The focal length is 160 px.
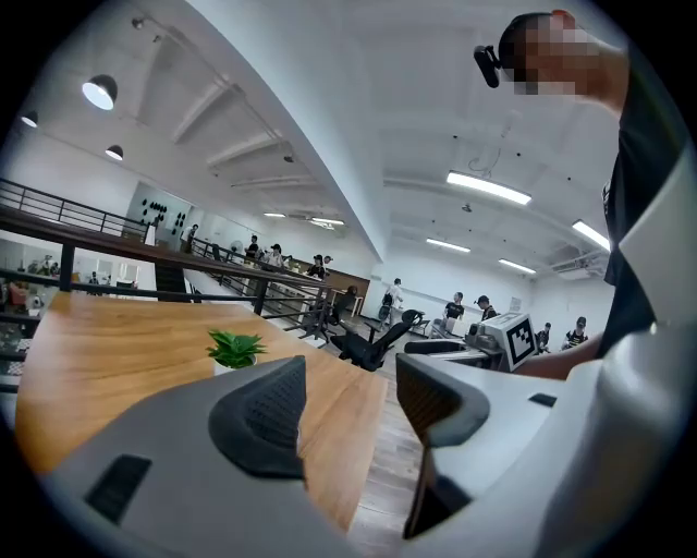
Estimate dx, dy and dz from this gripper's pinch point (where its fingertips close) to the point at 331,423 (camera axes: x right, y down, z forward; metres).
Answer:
(-0.055, 0.325, 0.233)

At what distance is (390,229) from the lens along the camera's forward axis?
210.81 inches

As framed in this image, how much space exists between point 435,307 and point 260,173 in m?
7.078

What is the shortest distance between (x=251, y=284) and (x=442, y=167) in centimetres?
456.6

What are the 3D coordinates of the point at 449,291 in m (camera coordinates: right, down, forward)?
(3.307, 0.458, 4.967)

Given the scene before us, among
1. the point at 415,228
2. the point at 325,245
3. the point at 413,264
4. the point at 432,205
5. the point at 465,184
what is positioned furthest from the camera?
the point at 325,245

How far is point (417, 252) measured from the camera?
5.361 metres

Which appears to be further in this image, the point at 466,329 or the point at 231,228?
the point at 231,228

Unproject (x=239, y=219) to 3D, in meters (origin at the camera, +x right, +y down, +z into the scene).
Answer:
(-4.672, -2.464, 5.976)

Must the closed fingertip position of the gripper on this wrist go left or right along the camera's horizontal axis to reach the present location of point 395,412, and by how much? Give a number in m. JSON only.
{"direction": "right", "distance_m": 0.462}

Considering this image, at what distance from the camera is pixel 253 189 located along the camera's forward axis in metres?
5.132

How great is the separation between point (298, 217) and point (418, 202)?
4.167 metres

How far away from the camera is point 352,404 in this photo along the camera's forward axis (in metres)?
0.441

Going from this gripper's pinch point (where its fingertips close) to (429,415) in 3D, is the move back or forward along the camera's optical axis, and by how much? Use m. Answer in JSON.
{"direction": "back", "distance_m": 0.052}

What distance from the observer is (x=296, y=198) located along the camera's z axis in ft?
17.338

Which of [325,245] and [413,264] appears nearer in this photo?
[413,264]

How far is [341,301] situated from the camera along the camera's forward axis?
300.4 centimetres

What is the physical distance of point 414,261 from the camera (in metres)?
5.376

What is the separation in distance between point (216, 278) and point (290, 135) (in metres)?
4.391

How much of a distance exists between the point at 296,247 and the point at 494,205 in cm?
628.5

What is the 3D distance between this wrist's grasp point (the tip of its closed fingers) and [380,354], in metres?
1.708

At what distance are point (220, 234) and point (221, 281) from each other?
3.463 m

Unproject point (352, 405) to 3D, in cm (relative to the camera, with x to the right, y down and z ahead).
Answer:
(0.8, 40.1, 43.7)

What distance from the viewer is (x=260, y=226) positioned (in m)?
6.639

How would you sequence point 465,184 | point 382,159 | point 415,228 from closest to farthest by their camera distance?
point 465,184 < point 382,159 < point 415,228

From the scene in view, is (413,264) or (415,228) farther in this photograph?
(413,264)

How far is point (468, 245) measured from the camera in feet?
14.953
